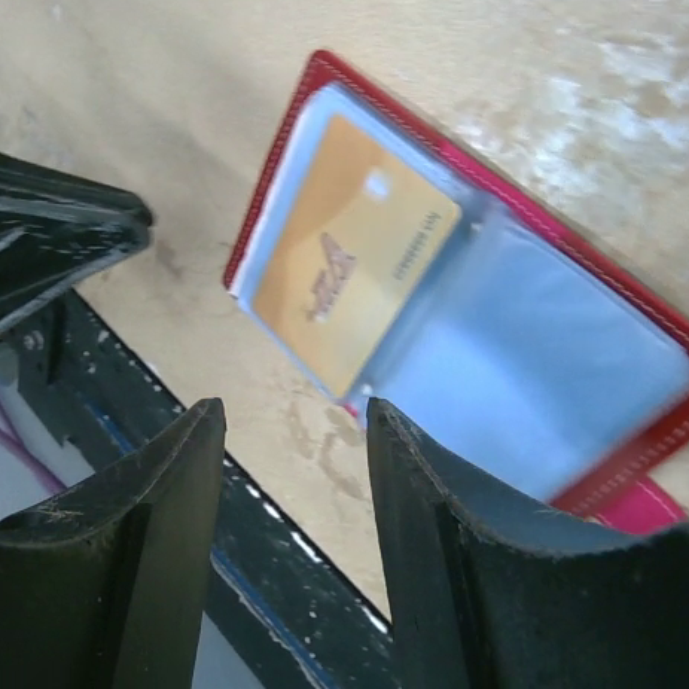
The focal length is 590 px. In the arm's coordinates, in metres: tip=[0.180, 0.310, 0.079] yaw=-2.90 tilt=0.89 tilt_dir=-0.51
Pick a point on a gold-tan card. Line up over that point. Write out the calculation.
Gold-tan card: at (369, 223)
Spot straight below the gripper: (405, 358)
Offset right in the image: about -0.016 m
Offset up in the image: about 0.041 m
Image right, in the arm's axes = (cos(yaw), sin(yaw)) = (cos(-2.90), sin(-2.90)) = (-0.971, -0.239)
Image up, in the arm's axes = (-sin(yaw), cos(yaw)) = (0.239, -0.971)
Move = offset right * image right + offset up * image up = -0.016 * (-0.971, -0.239) + 0.041 * (0.239, -0.971) = (0.025, -0.036) m
New position = tip + move = (0.180, 0.310) + (0.025, -0.036) = (0.205, 0.274) m
Length of the move = sqrt(0.025^2 + (-0.036)^2) = 0.044 m
Already lined up (within 0.02 m)? 0.044 >= 0.02, so no
